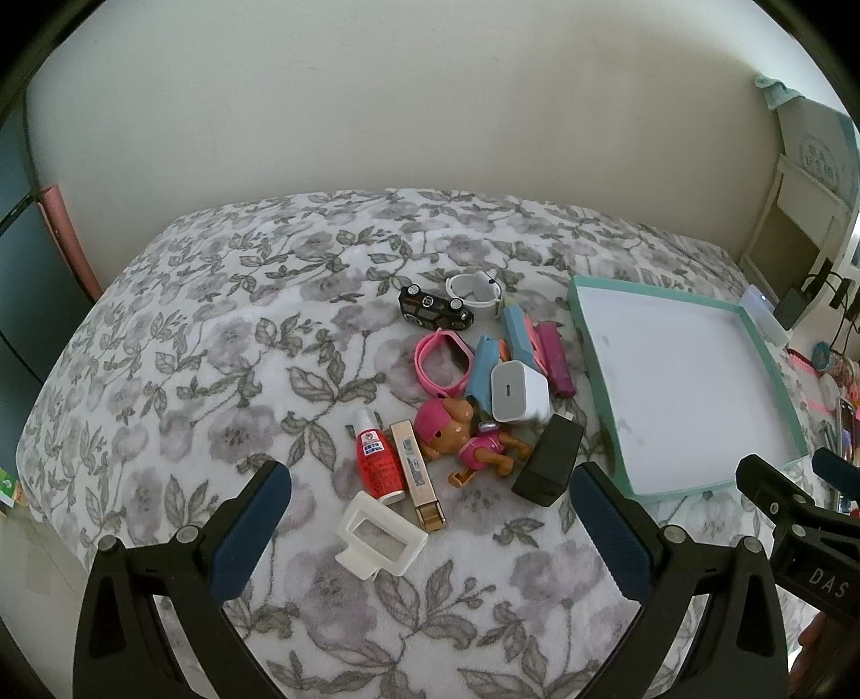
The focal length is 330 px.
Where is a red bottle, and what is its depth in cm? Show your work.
Location: (380, 469)
Edge pixels: (357, 462), (393, 450)
Size in the image = √((393 - 357)² + (462 - 450)²) = 38 px
Actual size ≈ 2.6 cm
Distance from the camera = focal length · actual size / size in the image = 330 · 2.6 / 38 = 22.6 cm
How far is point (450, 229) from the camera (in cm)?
41.8
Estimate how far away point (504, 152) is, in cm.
46.5
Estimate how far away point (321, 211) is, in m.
0.483
